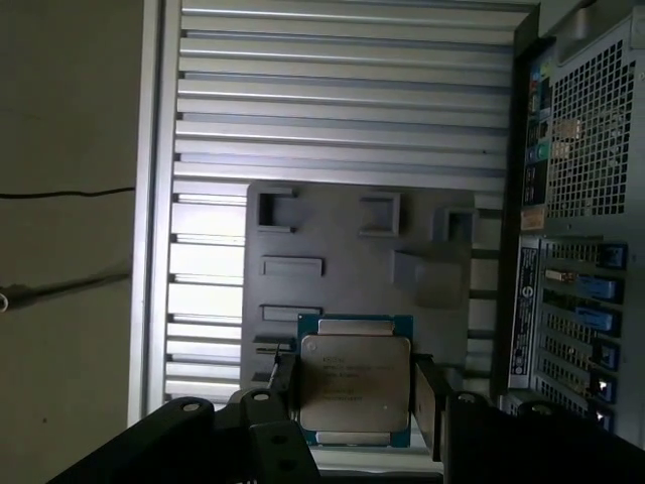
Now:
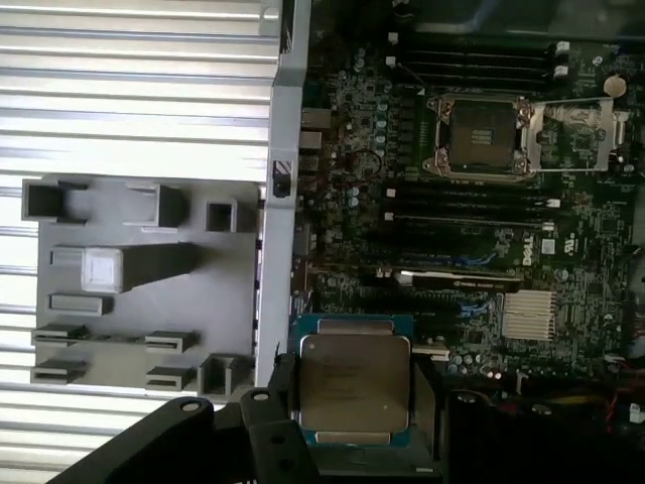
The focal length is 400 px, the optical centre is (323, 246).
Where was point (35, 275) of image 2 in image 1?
[241, 286]
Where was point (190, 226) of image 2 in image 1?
[408, 235]
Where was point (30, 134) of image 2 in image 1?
[235, 140]
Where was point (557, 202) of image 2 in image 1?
out of view
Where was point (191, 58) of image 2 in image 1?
[405, 65]
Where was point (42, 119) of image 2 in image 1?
[248, 125]
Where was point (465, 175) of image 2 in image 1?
out of view
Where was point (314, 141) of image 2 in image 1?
[561, 152]
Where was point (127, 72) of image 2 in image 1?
[338, 77]
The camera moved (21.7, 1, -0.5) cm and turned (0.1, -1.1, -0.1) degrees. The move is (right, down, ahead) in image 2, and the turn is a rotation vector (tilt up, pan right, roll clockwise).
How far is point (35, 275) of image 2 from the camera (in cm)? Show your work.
Match in image 1: (241, 286)
Lens distortion: small
Without the rotation = (241, 286) rotated by (-0.1, 1.1, 0.1) degrees = (249, 286)
Shift in x = 249 - 35 = 214 px
Pixels from centre = 249 - 323 = -74 px
Depth = (focal length × move right - pixels from centre × move ahead) / shift = (400 × 21.7 - (-74) × (-0.5)) / 214 = (8680 - 37) / 214 = 8643 / 214 = 40.4 cm
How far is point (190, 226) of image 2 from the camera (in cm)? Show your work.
Match in image 1: (408, 235)
Lens distortion: small
Without the rotation = (408, 235) rotated by (-0.1, 1.1, 0.1) degrees = (416, 236)
Shift in x = 416 - 190 = 226 px
Pixels from centre = 416 - 323 = 93 px
Depth = (focal length × move right - pixels from centre × move ahead) / shift = (400 × 21.7 - 93 × (-0.5)) / 226 = (8680 - (-46.5)) / 226 = 8726.5 / 226 = 38.6 cm
